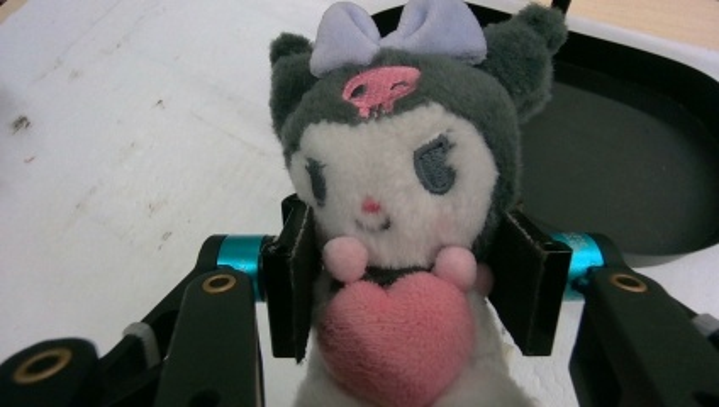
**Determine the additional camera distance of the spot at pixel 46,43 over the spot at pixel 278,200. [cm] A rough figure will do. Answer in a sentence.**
That's about 14 cm.

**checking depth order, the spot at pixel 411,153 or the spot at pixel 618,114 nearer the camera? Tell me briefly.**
Closer: the spot at pixel 411,153

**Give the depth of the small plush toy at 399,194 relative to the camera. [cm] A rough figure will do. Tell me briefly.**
Approximately 7 cm.

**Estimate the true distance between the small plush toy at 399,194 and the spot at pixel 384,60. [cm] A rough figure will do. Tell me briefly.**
Close to 3 cm.

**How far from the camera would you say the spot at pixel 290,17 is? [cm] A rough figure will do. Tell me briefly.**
38 cm, roughly.

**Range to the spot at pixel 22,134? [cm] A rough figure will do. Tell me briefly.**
About 37 cm.

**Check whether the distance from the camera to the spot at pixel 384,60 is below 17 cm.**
yes

